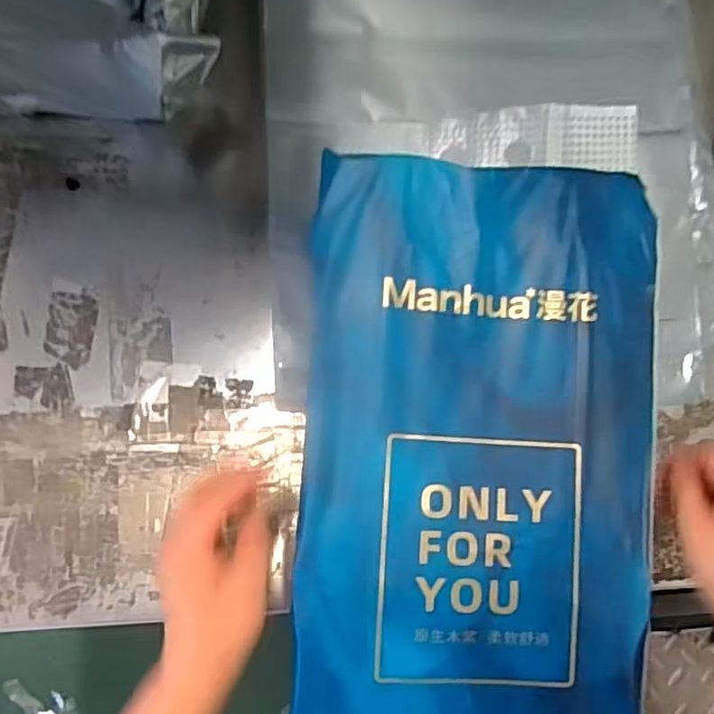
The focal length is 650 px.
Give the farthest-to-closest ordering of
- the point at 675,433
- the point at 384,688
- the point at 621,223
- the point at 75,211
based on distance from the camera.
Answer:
1. the point at 75,211
2. the point at 675,433
3. the point at 621,223
4. the point at 384,688

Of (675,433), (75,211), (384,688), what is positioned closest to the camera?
(384,688)

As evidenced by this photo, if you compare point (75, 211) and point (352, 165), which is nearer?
point (352, 165)

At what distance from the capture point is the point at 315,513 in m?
0.39

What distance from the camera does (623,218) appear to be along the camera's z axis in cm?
42.4

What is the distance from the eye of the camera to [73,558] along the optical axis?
491 mm

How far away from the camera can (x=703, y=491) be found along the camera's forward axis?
401 millimetres

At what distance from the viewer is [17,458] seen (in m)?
0.51

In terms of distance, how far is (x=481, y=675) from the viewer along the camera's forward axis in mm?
367

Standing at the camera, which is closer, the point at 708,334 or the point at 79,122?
the point at 708,334

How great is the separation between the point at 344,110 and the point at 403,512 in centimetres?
34.6

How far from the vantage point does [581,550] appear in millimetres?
378

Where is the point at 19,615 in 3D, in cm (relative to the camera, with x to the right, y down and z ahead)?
(-24.3, 19.3, 48.0)

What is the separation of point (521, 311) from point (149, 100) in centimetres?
32.3

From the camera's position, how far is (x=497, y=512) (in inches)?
15.17

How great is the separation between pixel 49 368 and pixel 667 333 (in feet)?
1.62

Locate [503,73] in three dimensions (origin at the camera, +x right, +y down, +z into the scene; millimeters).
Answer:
(131, -238, 588)

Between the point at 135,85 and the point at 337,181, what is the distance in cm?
18.9

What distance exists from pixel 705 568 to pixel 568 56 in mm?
448

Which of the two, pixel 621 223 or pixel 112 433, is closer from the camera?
pixel 621 223

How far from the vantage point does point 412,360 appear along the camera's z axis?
40.8cm

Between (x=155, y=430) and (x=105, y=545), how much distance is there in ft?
0.30

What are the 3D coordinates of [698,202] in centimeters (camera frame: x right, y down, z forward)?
(29.2, -12.7, 54.4)
